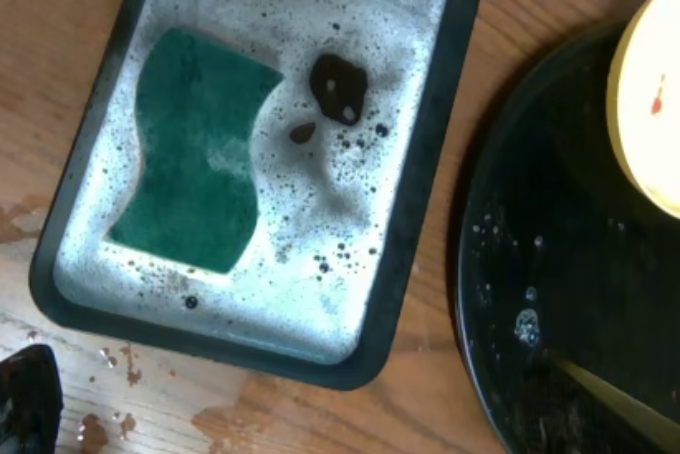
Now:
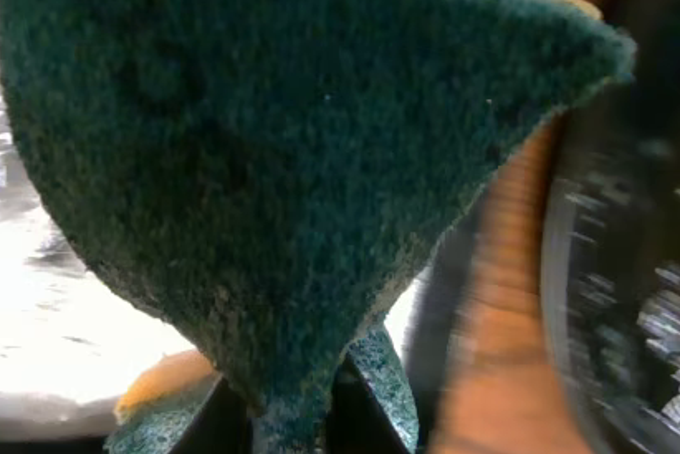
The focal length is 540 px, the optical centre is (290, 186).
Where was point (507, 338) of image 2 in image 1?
[431, 326]
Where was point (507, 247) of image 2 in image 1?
[431, 259]
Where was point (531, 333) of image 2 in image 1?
[448, 327]
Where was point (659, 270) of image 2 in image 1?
[521, 291]
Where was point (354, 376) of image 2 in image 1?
on the gripper
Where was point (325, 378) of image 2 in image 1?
on the gripper
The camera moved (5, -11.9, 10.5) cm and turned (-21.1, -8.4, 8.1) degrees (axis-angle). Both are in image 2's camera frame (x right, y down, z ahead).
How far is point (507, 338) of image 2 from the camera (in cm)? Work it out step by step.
In image 1: (431, 326)
Lens distortion: small
Corrected for the turn = (431, 326) rotated by (21.1, 8.4, -8.1) degrees = (521, 98)
Disparity in y = 98 − 338 = -240 px
Pixels from centre = 98 − 186 = -88 px
Depth = (focal length × move down − pixels from centre × move ahead) ÷ disparity = (540 × (-11.9) − (-88) × 10.5) ÷ (-240) = (-6426 − (-924)) ÷ (-240) = -5502 ÷ (-240) = 22.9 cm
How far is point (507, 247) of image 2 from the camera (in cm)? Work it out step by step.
In image 1: (431, 259)
Lens distortion: small
Corrected for the turn = (431, 259) rotated by (21.1, 8.4, -8.1) degrees = (520, 27)
Disparity in y = 27 − 247 = -220 px
Pixels from centre = 27 − 186 = -159 px
Depth = (focal length × move down − pixels from centre × move ahead) ÷ disparity = (540 × (-11.9) − (-159) × 10.5) ÷ (-220) = (-6426 − (-1669.5)) ÷ (-220) = -4756.5 ÷ (-220) = 21.6 cm
